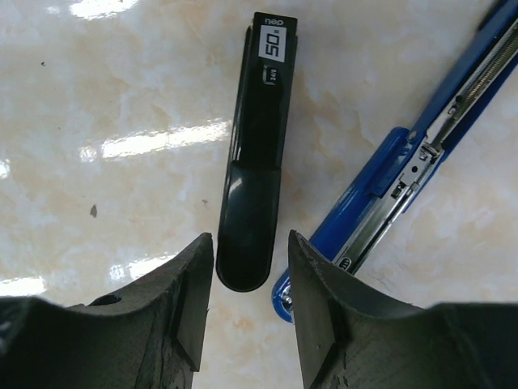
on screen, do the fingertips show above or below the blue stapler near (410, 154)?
below
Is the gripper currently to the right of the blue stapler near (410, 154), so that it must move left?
no
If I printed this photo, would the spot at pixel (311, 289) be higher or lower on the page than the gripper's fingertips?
lower
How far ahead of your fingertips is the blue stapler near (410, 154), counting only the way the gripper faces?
around 58 mm
